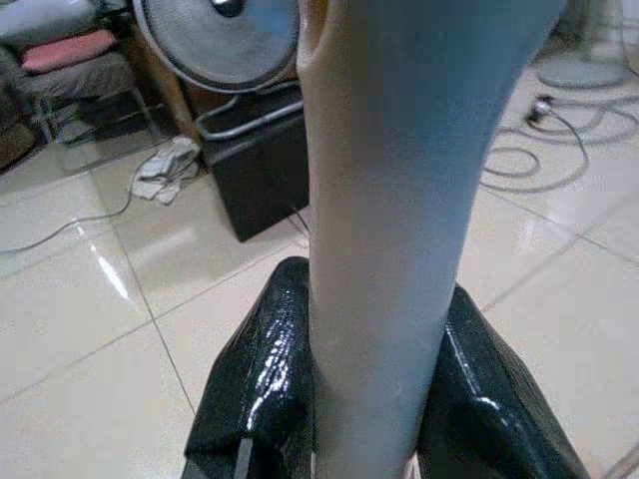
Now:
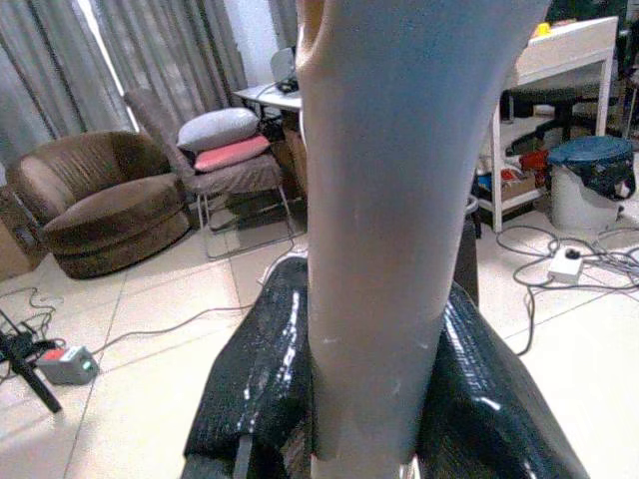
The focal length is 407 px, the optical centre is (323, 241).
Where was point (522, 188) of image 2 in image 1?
hidden
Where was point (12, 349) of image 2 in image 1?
out of view
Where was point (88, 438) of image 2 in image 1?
out of view
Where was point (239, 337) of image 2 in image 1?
on the gripper
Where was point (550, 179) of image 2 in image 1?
hidden
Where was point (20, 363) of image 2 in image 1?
out of view
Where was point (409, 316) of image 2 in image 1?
on the gripper
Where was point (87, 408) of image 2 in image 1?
out of view
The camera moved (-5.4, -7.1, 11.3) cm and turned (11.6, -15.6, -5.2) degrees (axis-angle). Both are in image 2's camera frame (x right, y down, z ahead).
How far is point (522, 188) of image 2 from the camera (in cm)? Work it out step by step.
Same point in image 1: hidden, so can't triangulate
Depth ~ 149.3 cm
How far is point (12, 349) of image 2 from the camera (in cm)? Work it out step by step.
Same point in image 1: out of view, so can't triangulate
Depth ~ 109.6 cm
